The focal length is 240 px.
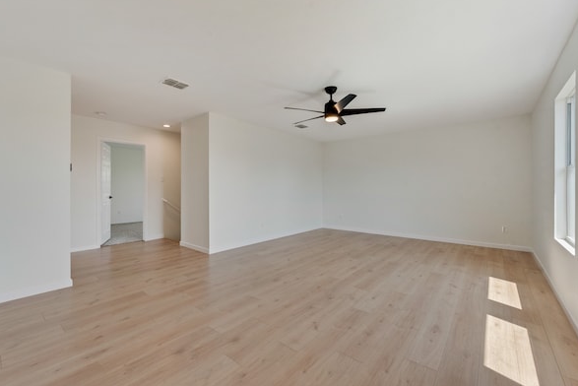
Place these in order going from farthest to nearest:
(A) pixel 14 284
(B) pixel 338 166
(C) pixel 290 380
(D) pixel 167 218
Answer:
(B) pixel 338 166 → (D) pixel 167 218 → (A) pixel 14 284 → (C) pixel 290 380

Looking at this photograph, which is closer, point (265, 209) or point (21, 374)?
point (21, 374)

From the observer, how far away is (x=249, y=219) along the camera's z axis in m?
5.37

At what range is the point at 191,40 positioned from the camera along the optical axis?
2.29 m

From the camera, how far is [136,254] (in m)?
4.57

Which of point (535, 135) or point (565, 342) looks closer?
point (565, 342)

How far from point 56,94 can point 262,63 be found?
2574mm

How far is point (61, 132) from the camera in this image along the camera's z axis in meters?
2.97

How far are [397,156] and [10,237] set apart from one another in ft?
22.9

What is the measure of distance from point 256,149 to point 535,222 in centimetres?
556

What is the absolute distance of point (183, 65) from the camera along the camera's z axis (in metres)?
2.75

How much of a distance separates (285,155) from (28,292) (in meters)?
5.07

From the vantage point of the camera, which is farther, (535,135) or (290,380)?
(535,135)

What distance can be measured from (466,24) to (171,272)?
4.50m

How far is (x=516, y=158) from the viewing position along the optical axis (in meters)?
4.71

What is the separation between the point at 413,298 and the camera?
276 cm

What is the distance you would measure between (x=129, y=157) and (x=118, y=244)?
180 inches

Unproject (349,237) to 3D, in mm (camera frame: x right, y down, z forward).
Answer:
(1517, 1122, 6070)

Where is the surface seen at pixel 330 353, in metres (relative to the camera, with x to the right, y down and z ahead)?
(0.32, 1.22, 1.86)

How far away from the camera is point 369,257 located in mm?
4355

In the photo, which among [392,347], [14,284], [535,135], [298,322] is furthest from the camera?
[535,135]

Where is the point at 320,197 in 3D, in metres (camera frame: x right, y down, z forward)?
(1.00, 0.13, 7.61)

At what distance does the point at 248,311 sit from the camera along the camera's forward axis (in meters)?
2.49
